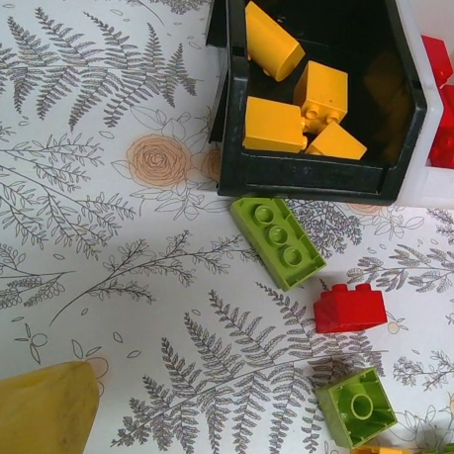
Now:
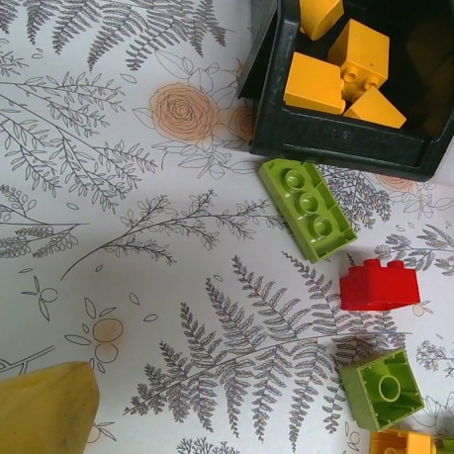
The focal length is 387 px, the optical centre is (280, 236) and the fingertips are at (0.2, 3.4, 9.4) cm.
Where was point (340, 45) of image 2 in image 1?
[301, 86]
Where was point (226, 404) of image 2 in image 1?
[207, 430]
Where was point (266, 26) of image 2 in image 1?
[223, 80]
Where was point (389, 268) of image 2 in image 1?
[357, 292]
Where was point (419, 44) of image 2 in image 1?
[376, 76]
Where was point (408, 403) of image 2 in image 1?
[383, 419]
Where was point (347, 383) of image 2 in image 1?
[324, 403]
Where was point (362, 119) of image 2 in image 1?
[321, 154]
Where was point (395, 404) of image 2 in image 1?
[370, 421]
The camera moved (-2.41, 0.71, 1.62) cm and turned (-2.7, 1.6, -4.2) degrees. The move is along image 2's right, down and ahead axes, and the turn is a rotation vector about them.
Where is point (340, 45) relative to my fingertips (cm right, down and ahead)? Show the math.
In image 1: (301, 86)
Lens distortion: small
Corrected for the turn = (301, 86) rotated by (2.7, -1.6, 4.2) degrees = (302, 66)
Parallax in x = 302 - 340 = -38 px
Pixels from centre = 302 - 280 = 22 px
Depth = (focal length * move right - pixels from centre * move ahead) / parallax = (387 * (-2.41) - 22 * 1.62) / (-38) = (-932.67 - 35.64) / (-38) = -968.31 / (-38) = 25.5 cm
Right of the camera = (x - centre x) * depth / focal length = (340 - 280) * 25.5 / 387 = 4.0 cm
Down from the camera = (y - centre y) * depth / focal length = (45 - 236) * 25.5 / 387 = -12.6 cm
Offset = (right, down, depth) - fingertips = (4.0, -12.6, 25.5) - (0.2, 3.4, 9.4) = (3.8, -16.0, 16.1) cm
Between the fingers? no
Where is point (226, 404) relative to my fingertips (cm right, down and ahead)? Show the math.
In image 1: (207, 430)
Lens distortion: small
Corrected for the turn = (207, 430) rotated by (2.7, -1.6, 4.2) degrees = (184, 403)
Parallax in x = 184 - 226 = -42 px
Pixels from centre = 184 - 280 = -96 px
Depth = (focal length * move right - pixels from centre * move ahead) / parallax = (387 * (-2.41) - (-96) * 1.62) / (-42) = (-932.67 - (-155.52)) / (-42) = -777.15 / (-42) = 18.5 cm
Right of the camera = (x - centre x) * depth / focal length = (226 - 280) * 18.5 / 387 = -2.6 cm
Down from the camera = (y - centre y) * depth / focal length = (404 - 236) * 18.5 / 387 = 8.0 cm
Offset = (right, down, depth) - fingertips = (-2.6, 8.0, 18.5) - (0.2, 3.4, 9.4) = (-2.8, 4.6, 9.1) cm
Between the fingers? no
